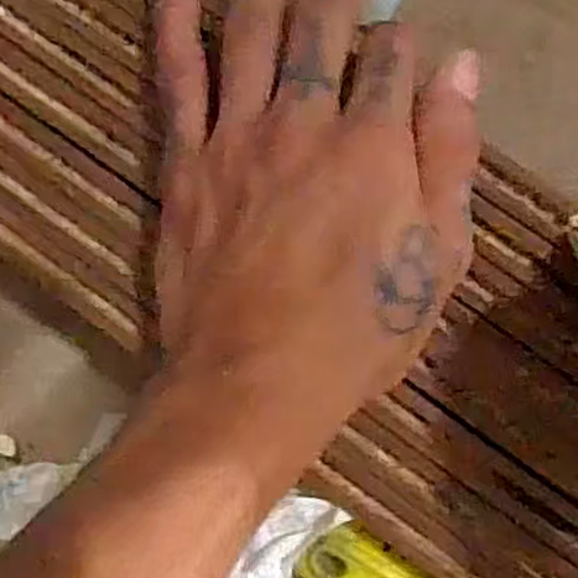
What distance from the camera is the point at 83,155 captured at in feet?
0.956

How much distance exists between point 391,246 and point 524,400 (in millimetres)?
77

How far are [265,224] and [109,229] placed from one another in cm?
7.6

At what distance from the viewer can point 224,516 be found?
8.33 inches

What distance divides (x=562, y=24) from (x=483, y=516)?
0.595ft

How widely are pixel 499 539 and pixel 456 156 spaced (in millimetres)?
126

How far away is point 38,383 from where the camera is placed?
34.8cm

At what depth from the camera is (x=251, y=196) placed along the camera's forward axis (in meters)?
0.240

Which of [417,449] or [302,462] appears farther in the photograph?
[417,449]

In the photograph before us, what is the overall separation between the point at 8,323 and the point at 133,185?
0.104 m

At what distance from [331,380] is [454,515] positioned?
7.6cm

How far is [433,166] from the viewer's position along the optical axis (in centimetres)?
24.4

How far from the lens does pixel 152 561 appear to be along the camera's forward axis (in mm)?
198

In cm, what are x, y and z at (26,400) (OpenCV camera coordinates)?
(-10.9, 4.6, 35.0)

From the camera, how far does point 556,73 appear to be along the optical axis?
304 mm

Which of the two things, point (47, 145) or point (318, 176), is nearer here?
point (318, 176)

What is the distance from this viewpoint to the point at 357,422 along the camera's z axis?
27.6 centimetres

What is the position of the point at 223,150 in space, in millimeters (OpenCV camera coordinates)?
(-20, -42, 247)

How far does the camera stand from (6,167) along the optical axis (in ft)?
0.973

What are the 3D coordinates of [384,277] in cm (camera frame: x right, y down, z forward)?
(2.6, -0.3, 22.7)

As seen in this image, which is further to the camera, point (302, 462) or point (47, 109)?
point (47, 109)
